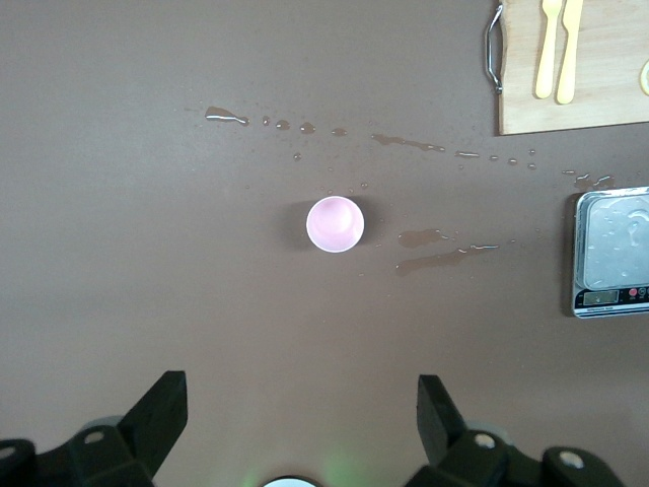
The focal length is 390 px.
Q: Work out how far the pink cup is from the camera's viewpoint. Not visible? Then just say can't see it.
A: Close to 58.5 centimeters.
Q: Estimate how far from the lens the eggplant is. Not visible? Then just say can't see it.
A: can't see it
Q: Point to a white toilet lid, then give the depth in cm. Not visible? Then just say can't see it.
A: can't see it
